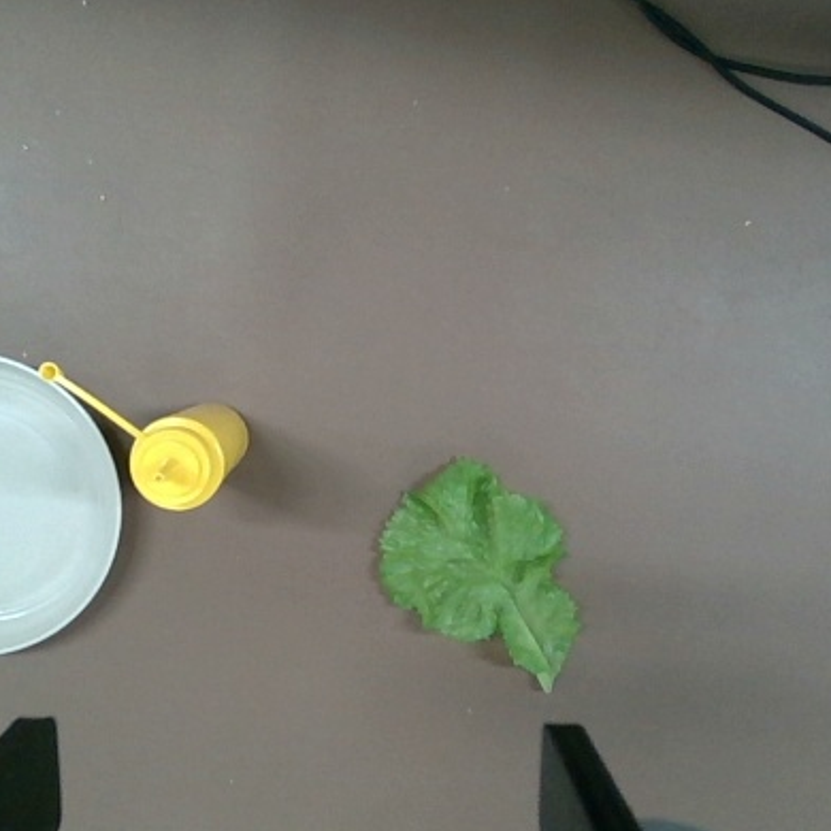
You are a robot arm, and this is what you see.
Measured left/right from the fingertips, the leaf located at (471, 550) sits 4 inches right.
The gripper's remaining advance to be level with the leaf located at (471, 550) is 15 inches.
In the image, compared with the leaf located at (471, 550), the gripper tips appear lower.
